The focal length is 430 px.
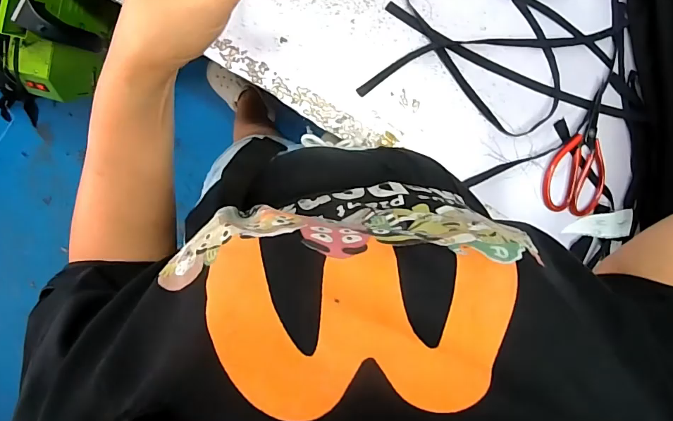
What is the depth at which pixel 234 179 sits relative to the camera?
0.361 m

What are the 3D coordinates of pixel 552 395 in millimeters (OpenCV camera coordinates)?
(99, 91, 173)

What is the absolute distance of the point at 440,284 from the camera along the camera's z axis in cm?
20.5

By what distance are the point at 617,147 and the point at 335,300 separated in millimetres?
536

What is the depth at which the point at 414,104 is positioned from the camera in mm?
473

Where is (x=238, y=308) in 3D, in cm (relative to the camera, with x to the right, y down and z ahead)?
(-4.4, 4.5, 18.9)

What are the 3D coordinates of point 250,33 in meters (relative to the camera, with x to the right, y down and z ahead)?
(-0.096, -0.193, 0.441)

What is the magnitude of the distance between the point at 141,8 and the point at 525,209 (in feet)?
1.704

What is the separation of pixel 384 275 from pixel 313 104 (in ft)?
0.996

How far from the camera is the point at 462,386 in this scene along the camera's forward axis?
180 millimetres

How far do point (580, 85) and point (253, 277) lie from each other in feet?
1.648

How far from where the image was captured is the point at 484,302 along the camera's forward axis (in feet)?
0.657

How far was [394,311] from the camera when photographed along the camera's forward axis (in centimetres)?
19.6

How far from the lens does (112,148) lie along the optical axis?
24.1 cm

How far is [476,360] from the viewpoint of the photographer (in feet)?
0.616

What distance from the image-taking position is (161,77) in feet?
0.724
